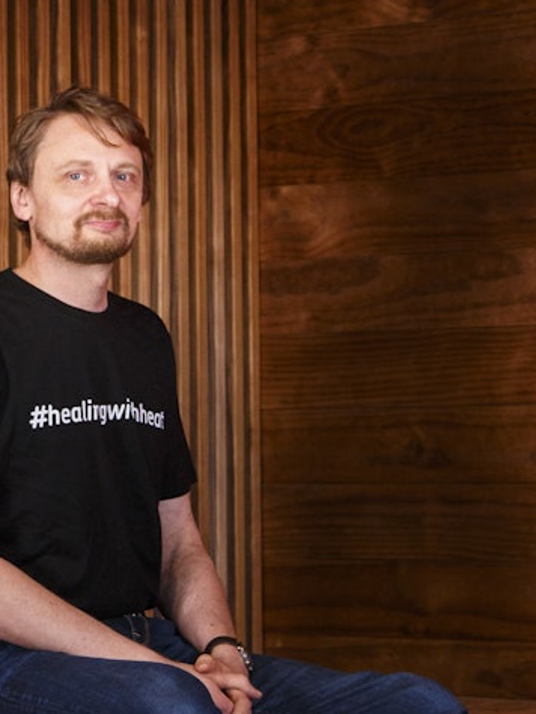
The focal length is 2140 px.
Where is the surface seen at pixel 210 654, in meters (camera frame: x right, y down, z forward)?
(-0.10, 0.50, 3.60)

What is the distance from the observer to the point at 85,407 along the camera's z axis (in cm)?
358

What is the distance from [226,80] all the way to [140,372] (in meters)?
1.24

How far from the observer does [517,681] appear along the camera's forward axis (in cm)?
443

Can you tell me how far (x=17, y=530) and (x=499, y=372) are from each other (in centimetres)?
137

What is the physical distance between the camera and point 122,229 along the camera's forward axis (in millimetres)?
3634

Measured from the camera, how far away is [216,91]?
15.6ft

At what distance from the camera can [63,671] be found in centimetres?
324

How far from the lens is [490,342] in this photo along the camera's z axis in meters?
4.52

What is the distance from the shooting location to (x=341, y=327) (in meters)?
4.73

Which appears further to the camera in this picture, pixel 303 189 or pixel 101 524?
pixel 303 189

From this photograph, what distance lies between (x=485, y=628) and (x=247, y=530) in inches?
24.1

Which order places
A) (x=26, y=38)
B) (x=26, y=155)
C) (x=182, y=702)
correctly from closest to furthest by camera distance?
1. (x=182, y=702)
2. (x=26, y=155)
3. (x=26, y=38)

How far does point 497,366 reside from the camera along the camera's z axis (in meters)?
4.50

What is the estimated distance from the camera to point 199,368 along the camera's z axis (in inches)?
184

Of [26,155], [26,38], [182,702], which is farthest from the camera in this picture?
[26,38]

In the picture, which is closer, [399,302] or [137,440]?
[137,440]

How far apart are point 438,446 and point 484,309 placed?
31cm

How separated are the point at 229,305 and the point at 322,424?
1.11 feet

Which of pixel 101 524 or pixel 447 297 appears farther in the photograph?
pixel 447 297

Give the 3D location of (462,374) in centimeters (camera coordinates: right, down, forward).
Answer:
(41, 4, 455)

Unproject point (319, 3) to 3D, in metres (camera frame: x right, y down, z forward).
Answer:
(0.11, -0.78, 4.77)

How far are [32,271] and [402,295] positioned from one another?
1.19 metres
